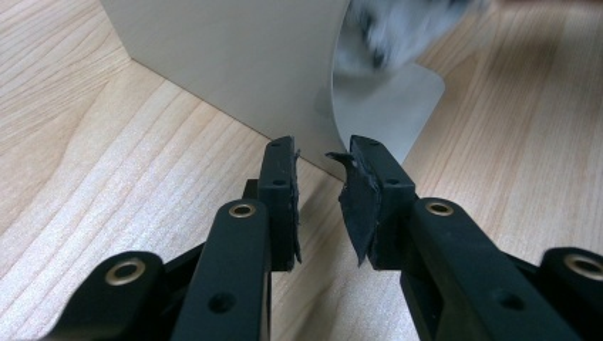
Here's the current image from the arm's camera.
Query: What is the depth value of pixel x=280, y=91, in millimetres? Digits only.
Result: 92
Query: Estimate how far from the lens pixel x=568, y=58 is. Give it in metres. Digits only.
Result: 0.172
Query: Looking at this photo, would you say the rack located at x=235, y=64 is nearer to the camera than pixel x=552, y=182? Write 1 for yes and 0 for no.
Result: 1
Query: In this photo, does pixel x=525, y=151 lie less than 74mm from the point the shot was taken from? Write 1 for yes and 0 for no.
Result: 0
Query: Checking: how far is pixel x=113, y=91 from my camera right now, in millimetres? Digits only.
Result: 138
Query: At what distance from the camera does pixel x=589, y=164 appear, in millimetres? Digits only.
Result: 136
